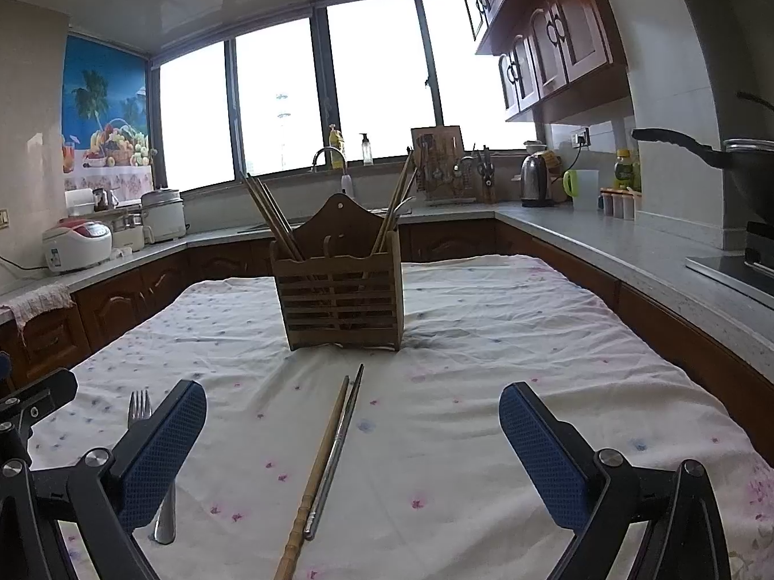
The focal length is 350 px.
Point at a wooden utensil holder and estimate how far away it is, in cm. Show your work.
Pixel: (347, 302)
Edges: (279, 300), (402, 289)
Apparent size = sqrt((402 - 279)**2 + (300 - 289)**2) = 123 px
Real size ~ 14.1 cm
Depth = focal length * real size / apparent size = 350 * 14.1 / 123 = 40.1 cm
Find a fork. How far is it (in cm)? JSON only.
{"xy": [140, 406], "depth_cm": 30.6}
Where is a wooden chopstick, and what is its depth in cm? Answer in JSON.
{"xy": [296, 537], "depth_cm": 15.9}
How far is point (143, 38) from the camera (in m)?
1.588
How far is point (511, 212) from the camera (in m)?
1.155
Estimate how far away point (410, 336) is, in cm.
41.5
